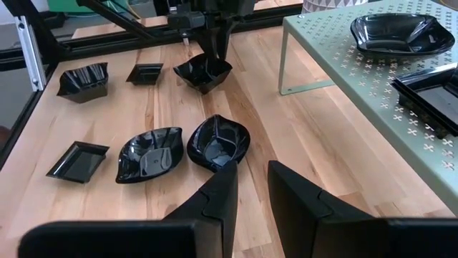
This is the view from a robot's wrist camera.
(1) In a selfie-style mirrored version of this photo, is the glossy black mini plate seen at x=75, y=167 on the left side?
Solution: No.
(2) Measuring sideways from the glossy black mini plate seen at x=75, y=167, which edge of the frame, left or right, could a ruler reach in the shortest distance?
Solution: Left.
